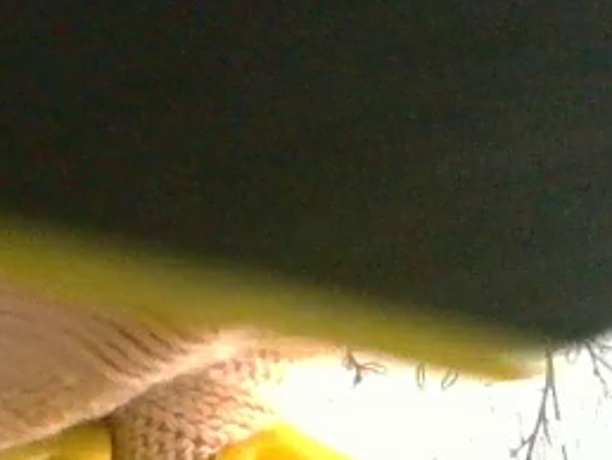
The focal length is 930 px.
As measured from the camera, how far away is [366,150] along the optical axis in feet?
0.129

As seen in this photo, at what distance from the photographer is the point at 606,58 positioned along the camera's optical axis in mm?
37

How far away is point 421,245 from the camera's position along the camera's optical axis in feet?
0.139

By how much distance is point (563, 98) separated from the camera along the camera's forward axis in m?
0.038

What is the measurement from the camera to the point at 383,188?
0.040 meters

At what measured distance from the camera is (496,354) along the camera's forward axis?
0.048 meters

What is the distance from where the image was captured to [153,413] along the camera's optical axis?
8.3cm

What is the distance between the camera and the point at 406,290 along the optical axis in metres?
0.044

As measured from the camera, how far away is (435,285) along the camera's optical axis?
0.144 feet

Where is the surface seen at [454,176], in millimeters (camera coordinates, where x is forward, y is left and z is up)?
(40, -6, 2)
